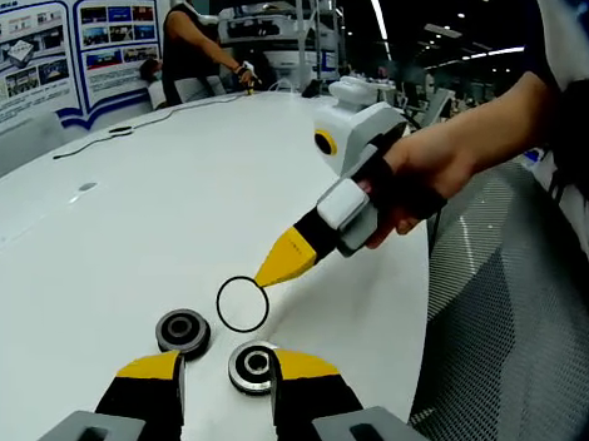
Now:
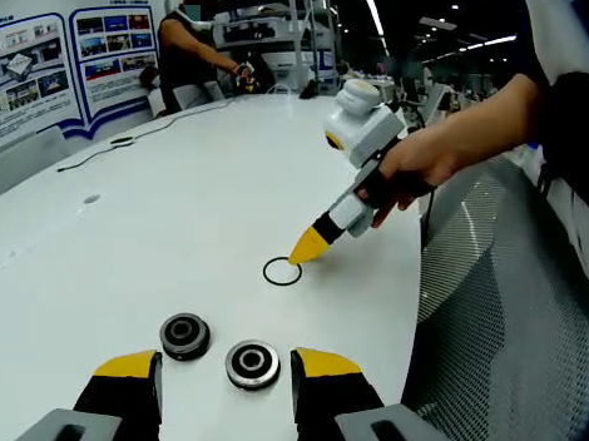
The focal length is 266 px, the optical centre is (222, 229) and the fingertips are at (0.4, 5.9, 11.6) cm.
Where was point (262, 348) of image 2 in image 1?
[269, 351]
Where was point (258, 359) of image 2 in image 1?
[264, 362]
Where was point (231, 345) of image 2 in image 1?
[234, 345]
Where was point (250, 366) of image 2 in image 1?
[254, 369]
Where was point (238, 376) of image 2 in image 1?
[243, 380]
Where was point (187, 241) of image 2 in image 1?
[185, 233]
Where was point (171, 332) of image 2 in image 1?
[168, 329]
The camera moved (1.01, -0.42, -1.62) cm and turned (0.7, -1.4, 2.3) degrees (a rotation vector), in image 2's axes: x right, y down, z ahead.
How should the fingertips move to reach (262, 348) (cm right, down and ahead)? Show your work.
Match in image 1: (269, 351)
Lens distortion: too large to triangulate
Estimated depth ≈ 19.6 cm
Right of the camera ≈ 3.2 cm
Down from the camera ≈ 9.5 cm
Offset = (right, down, depth) - fingertips = (3.2, 9.5, 19.6) - (0.4, 5.9, 11.6) = (2.8, 3.6, 8.0) cm
Between the fingers? no
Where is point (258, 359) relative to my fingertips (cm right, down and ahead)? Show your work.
Match in image 1: (264, 362)
Lens distortion: too large to triangulate
Estimated depth ≈ 19.0 cm
Right of the camera ≈ 2.8 cm
Down from the camera ≈ 10.2 cm
Offset = (right, down, depth) - fingertips = (2.8, 10.2, 19.0) - (0.4, 5.9, 11.6) = (2.4, 4.3, 7.4) cm
Between the fingers? no
